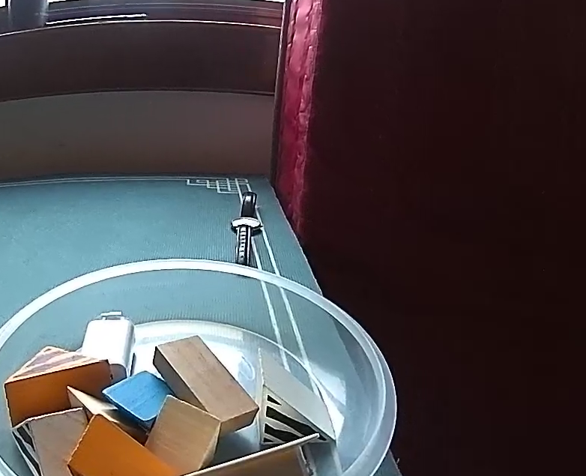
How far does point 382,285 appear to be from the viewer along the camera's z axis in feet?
1.71

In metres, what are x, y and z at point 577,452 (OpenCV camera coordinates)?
(0.582, 0.384, 0.723)

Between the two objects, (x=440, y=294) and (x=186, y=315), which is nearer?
(x=186, y=315)

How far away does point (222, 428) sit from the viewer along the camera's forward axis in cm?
20.4

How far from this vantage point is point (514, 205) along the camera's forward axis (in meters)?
0.51

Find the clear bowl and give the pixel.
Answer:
(363, 459)

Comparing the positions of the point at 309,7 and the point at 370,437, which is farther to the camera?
the point at 309,7

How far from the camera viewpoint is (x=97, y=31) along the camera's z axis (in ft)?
2.00

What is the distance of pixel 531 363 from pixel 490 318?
0.13 meters

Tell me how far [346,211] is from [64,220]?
0.31m

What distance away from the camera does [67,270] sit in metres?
0.37

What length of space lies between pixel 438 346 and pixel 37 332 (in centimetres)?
47.2

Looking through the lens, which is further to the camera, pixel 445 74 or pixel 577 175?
pixel 577 175

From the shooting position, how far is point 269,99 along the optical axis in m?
0.69

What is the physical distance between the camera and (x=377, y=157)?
0.48m

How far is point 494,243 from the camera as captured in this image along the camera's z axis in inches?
20.79

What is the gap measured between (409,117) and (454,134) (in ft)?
0.18

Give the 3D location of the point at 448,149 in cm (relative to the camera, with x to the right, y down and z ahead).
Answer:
(16.7, -10.3, 48.1)
